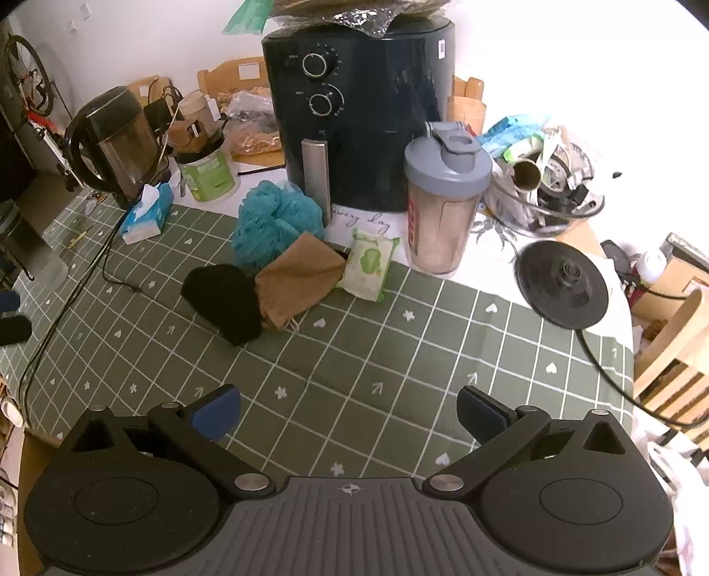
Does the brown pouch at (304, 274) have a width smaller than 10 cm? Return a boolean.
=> true
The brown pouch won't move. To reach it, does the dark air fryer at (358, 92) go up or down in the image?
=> down
